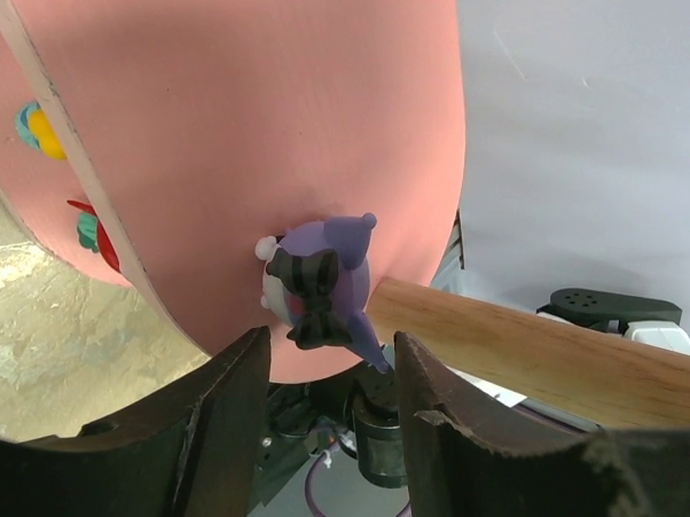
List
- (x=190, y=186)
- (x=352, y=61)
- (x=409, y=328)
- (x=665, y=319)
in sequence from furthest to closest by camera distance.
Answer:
1. (x=665, y=319)
2. (x=409, y=328)
3. (x=352, y=61)
4. (x=190, y=186)

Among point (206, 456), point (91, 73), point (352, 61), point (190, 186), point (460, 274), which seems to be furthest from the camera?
point (460, 274)

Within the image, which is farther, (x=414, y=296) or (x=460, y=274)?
(x=460, y=274)

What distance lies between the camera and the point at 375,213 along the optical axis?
19.2 centimetres

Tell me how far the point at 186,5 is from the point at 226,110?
28 millimetres

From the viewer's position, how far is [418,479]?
0.091 m

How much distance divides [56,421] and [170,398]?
27.6 centimetres

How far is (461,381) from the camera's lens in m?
0.096

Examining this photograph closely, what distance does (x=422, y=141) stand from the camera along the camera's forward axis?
20.7 cm

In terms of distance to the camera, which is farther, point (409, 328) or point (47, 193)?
point (47, 193)

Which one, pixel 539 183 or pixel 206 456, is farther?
pixel 539 183

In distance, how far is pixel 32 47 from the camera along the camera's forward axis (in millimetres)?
97

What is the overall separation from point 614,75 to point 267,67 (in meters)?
0.402

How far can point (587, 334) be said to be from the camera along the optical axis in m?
0.150

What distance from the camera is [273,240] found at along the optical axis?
0.151m

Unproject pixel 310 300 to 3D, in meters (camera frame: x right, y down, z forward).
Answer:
(-0.010, 0.012, 0.130)

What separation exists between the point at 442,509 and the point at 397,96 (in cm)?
16.0

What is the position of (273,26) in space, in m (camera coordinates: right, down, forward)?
(-0.022, -0.072, 0.138)

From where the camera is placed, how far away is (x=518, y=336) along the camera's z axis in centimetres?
15.9

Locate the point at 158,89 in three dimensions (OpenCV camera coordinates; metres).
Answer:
(-0.048, -0.044, 0.117)

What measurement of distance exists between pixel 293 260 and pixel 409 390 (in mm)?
51

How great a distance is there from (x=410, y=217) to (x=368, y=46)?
0.078 meters

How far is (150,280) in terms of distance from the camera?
12.6 centimetres
